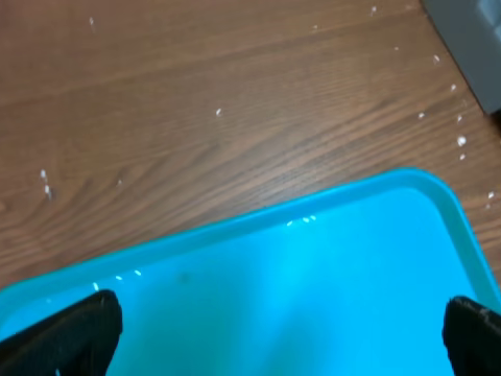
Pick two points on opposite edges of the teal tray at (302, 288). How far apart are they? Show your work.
Physical size ≈ 36.7 cm
Opposite edges: (44, 275), (490, 271)
Size in pixels = √((490 − 44)² + (275 − 271)²) = 446 px
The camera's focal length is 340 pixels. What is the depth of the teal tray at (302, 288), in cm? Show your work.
Depth = focal length × physical size ÷ size in pixels = 340 × 36.7 ÷ 446 = 28.0 cm
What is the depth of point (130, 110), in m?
0.316
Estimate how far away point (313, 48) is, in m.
0.354
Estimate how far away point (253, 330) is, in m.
0.274
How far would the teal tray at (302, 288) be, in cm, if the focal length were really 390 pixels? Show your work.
Depth = focal length × physical size ÷ size in pixels = 390 × 36.7 ÷ 446 = 32.1 cm
